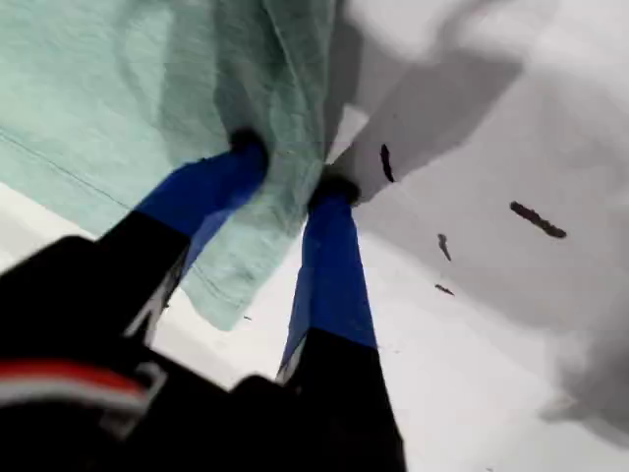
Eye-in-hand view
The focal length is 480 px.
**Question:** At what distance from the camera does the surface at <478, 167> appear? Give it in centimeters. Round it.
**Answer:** 12 centimeters.

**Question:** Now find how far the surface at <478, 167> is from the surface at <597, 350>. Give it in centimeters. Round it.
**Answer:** 7 centimeters.

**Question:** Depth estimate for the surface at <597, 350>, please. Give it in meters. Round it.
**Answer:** 0.15 meters.

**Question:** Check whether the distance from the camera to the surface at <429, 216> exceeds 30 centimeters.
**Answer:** Nope.

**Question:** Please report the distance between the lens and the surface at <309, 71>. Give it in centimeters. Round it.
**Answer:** 12 centimeters.

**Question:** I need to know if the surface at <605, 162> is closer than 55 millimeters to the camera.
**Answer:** Nope.

